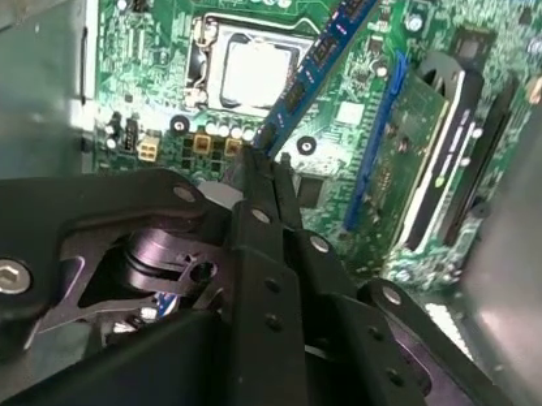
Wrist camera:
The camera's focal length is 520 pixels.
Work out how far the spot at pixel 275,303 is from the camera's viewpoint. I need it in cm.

approximately 9.1 centimeters

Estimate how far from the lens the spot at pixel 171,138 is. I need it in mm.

approximately 301 millimeters

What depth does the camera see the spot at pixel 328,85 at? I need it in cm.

approximately 29.1 centimeters

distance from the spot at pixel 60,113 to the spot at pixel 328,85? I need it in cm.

approximately 14.5 centimeters

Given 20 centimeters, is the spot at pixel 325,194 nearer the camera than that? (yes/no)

no

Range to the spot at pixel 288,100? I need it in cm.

approximately 18.1 centimeters

